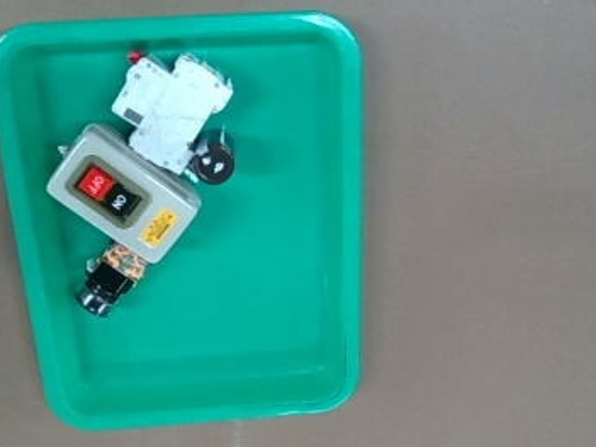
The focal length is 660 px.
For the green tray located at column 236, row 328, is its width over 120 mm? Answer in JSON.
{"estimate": true}
